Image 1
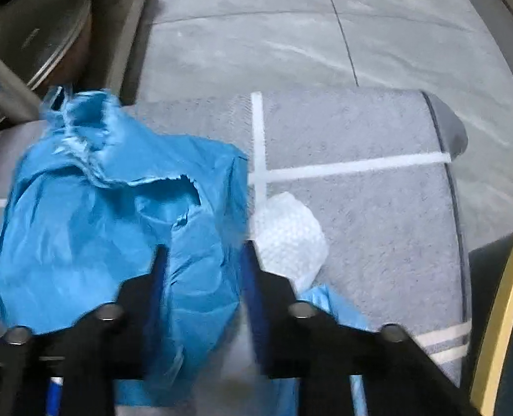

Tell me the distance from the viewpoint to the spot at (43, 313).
0.107 metres.
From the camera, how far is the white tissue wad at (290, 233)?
0.182 metres.
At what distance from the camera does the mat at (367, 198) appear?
0.185 metres.
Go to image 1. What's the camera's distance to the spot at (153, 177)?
0.128 metres.
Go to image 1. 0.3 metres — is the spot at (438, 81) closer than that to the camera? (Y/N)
N.
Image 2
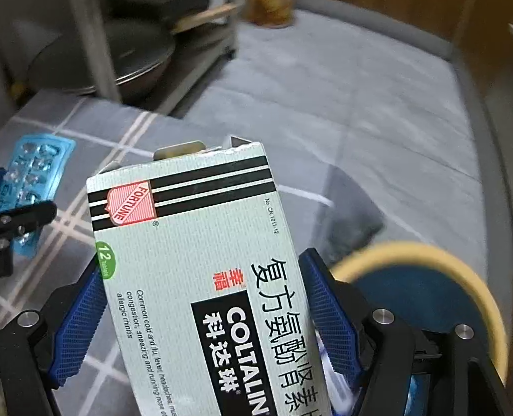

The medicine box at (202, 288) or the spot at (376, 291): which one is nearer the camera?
The medicine box at (202, 288).
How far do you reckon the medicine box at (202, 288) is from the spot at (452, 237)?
0.696 metres.
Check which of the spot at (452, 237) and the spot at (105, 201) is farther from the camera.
The spot at (452, 237).
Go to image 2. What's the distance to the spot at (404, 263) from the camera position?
0.284 metres.
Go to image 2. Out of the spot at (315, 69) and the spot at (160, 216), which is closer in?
The spot at (160, 216).
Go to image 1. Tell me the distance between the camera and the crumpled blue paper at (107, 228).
0.128 metres.
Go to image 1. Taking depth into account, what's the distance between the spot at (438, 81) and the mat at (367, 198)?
0.459 metres.
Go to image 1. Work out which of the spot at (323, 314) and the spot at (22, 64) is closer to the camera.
The spot at (323, 314).
